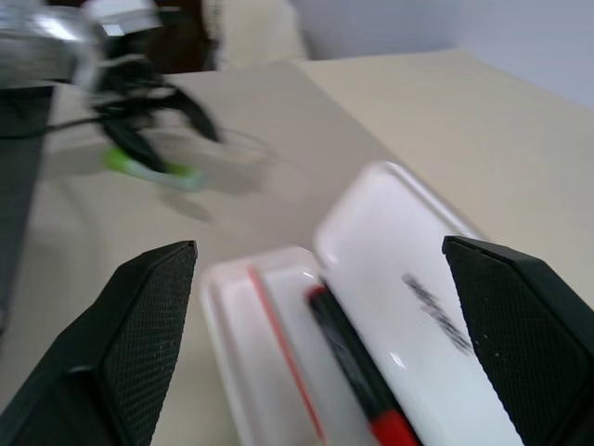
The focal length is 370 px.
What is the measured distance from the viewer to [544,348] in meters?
0.063

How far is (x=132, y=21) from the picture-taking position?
0.867 ft

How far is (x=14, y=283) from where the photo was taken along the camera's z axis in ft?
0.861

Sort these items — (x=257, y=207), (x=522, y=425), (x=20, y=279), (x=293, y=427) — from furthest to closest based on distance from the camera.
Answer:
(x=257, y=207) → (x=20, y=279) → (x=293, y=427) → (x=522, y=425)

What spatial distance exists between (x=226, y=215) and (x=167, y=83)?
0.430ft

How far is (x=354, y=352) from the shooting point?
0.215m

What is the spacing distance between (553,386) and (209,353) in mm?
205

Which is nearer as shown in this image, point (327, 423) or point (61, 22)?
point (327, 423)

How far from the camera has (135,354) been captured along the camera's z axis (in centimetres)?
6.3

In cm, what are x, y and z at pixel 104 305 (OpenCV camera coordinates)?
(-3.3, 1.5, 6.4)

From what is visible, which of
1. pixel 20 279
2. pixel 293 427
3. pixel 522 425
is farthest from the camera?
pixel 20 279

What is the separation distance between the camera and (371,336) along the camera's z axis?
0.229 metres

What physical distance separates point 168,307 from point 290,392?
16.1 centimetres

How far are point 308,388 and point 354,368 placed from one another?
30 mm

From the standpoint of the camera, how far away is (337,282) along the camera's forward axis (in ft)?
0.850

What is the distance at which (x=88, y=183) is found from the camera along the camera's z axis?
0.351 metres

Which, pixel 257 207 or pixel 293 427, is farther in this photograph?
pixel 257 207

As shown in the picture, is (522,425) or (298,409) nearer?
(522,425)

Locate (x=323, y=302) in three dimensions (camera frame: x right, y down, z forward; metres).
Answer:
(0.020, 0.052, 0.242)

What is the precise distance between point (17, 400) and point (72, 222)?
30.1cm

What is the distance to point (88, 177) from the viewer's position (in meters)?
0.358

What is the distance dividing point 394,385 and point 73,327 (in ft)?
0.640

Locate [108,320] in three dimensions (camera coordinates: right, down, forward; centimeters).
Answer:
(-3.1, 1.6, 6.1)
